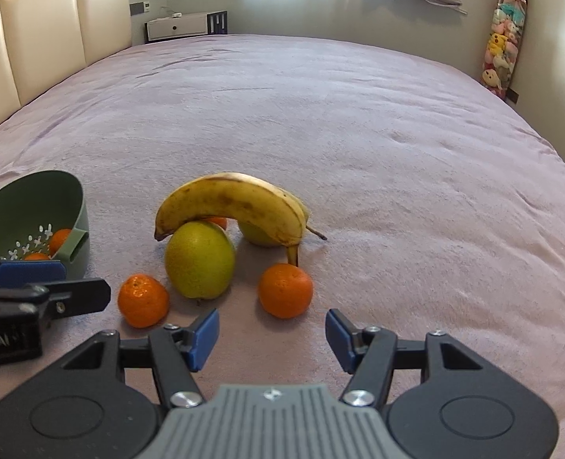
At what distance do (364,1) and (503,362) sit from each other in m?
2.316

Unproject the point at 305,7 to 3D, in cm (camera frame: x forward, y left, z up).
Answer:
(171.2, -17.9, 164.0)

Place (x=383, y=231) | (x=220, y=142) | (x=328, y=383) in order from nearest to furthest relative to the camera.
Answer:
(x=328, y=383), (x=383, y=231), (x=220, y=142)

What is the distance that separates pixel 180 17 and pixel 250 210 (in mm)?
2018

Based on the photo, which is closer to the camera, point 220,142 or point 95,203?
point 95,203

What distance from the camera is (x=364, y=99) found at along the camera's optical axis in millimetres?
614

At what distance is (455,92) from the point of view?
31.67 inches

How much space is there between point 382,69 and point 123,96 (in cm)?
82.3

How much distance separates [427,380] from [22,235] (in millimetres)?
435

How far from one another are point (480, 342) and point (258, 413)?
261 mm

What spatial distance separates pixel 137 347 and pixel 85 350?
18mm

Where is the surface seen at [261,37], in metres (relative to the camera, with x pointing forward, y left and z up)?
(1.272, 0.100, 0.984)

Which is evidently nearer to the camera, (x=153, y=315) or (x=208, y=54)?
(x=153, y=315)

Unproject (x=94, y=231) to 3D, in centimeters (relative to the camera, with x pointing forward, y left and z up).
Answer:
(30.4, 22.5, 0.1)

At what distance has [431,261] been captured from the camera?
282 millimetres

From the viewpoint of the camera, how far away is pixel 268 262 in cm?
28.2

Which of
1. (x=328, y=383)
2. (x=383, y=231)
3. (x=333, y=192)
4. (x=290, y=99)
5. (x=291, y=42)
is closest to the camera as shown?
(x=328, y=383)

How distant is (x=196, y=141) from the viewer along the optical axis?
17.69 inches

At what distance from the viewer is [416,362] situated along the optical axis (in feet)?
0.278

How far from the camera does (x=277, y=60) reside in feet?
2.862

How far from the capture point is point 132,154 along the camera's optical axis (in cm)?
42.4

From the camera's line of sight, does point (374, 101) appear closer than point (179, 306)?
No

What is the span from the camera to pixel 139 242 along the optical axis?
29.5 cm
